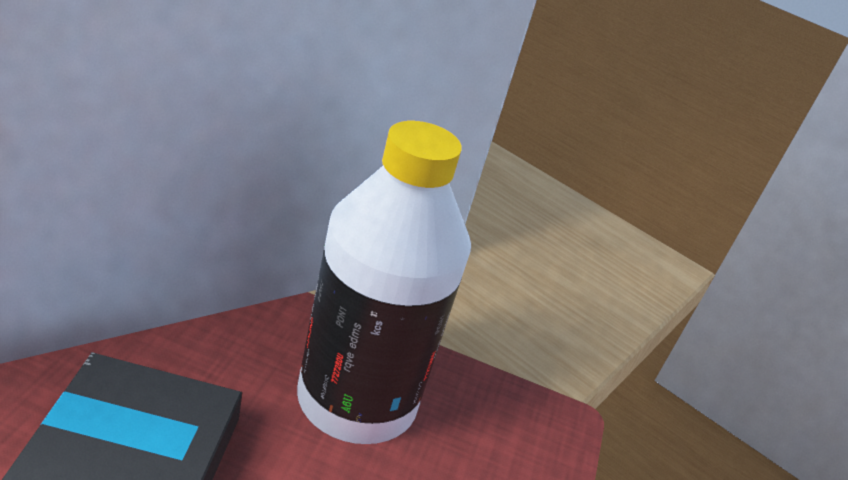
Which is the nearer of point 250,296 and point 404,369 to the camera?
point 404,369

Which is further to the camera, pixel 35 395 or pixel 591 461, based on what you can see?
pixel 591 461

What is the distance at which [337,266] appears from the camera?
1.076 feet

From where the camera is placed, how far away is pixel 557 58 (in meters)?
2.869

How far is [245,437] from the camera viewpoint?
0.364m

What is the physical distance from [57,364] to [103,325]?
0.089ft

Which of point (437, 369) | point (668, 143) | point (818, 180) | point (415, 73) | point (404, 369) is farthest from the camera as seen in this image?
point (668, 143)

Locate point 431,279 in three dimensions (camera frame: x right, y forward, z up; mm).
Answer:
(3, 321, -16)

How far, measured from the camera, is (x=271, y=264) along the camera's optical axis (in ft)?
1.392

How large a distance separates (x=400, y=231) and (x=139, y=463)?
0.141 m

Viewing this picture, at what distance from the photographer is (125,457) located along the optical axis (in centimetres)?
31.8

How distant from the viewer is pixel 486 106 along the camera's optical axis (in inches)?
17.39

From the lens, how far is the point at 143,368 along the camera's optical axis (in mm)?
356

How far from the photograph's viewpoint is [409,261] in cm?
31.6

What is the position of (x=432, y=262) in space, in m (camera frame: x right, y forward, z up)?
(0.003, 0.319, -0.009)

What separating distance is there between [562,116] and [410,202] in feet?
7.343

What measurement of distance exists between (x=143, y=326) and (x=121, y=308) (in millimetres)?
19
